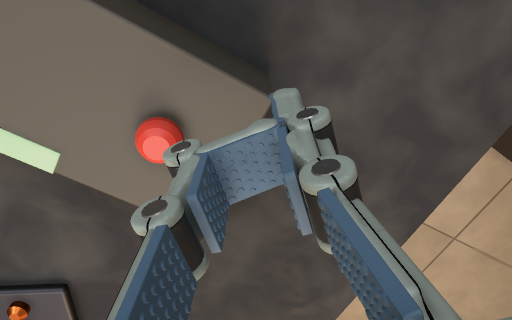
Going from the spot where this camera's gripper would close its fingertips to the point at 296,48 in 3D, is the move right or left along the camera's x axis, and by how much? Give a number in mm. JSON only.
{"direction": "right", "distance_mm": 22}

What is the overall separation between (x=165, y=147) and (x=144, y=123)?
0.02 metres

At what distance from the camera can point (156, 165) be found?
230mm

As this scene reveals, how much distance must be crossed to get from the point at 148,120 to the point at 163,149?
1.8 centimetres

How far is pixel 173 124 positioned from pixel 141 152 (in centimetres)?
2.3

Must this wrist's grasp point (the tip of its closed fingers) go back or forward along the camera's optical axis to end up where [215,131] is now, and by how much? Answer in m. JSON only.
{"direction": "forward", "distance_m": 0.052}

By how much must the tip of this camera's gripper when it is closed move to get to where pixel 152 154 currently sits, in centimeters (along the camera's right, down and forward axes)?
(-5.8, 0.6, 4.1)

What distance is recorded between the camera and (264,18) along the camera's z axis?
243 millimetres

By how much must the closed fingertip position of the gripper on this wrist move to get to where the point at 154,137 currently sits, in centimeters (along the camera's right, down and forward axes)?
(-5.6, -0.3, 3.7)

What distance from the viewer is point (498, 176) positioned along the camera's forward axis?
1157 mm

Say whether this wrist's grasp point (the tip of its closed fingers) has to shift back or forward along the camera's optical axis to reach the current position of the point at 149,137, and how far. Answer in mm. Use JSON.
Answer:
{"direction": "forward", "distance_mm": 37}

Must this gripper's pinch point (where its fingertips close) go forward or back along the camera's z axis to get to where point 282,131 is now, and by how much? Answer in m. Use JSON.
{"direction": "back", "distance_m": 0.028}

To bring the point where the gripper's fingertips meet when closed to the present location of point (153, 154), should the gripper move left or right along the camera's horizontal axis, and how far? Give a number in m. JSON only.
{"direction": "left", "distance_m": 0.058}

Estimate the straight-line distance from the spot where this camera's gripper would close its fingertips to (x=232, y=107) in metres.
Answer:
0.05

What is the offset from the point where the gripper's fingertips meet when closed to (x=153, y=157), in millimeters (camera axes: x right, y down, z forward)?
(-58, 8, 42)

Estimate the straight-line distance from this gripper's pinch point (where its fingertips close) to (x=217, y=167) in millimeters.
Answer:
31

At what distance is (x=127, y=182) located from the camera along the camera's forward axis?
0.770 ft

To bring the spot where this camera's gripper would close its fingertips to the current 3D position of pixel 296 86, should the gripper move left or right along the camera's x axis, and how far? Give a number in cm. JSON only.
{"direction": "right", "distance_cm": 2.3}

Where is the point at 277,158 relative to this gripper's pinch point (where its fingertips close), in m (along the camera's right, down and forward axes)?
(0.004, 0.009, -0.019)

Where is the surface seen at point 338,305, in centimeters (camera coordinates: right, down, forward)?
(7.4, 13.1, 35.9)
